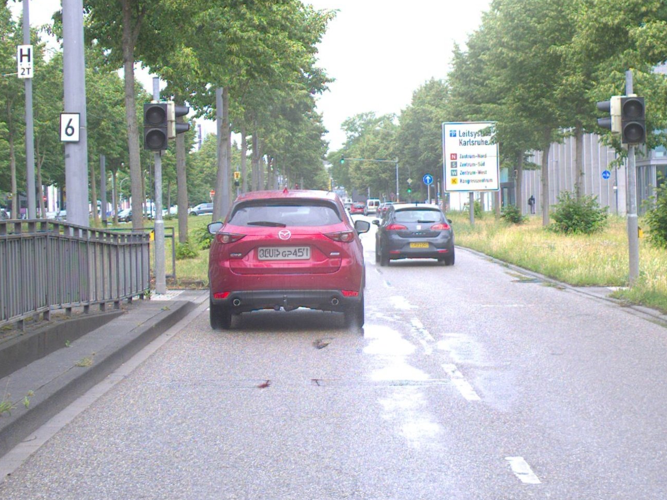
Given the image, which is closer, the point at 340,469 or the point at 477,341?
the point at 340,469

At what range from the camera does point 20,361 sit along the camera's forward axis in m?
13.8

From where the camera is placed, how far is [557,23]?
198ft

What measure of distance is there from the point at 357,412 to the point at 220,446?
1964mm

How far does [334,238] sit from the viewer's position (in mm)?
19900

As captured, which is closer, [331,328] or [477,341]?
[477,341]

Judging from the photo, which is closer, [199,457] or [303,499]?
[303,499]

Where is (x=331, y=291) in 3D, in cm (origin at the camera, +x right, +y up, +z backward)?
(-2, -46, -1988)

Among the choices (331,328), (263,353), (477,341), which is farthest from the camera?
(331,328)

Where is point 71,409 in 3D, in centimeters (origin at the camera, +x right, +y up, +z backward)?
(-185, -112, -1257)

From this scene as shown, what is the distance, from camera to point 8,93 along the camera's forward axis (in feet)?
260

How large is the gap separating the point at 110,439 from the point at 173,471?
1.49 m

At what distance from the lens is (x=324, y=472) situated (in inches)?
392

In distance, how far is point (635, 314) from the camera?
2329cm

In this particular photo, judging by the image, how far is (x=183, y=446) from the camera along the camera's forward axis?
1101 cm

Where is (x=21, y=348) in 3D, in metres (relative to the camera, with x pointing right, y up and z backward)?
(-2.42, -0.76, -13.81)

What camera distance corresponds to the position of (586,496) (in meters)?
9.33

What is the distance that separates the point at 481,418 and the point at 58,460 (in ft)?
10.8

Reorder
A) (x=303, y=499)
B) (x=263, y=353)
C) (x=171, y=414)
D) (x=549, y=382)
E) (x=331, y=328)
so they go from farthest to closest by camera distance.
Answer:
1. (x=331, y=328)
2. (x=263, y=353)
3. (x=549, y=382)
4. (x=171, y=414)
5. (x=303, y=499)

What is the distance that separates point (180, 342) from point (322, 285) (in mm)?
1744

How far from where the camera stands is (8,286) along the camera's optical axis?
1425cm

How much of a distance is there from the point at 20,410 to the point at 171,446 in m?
1.02

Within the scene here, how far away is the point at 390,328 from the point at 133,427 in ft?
30.0
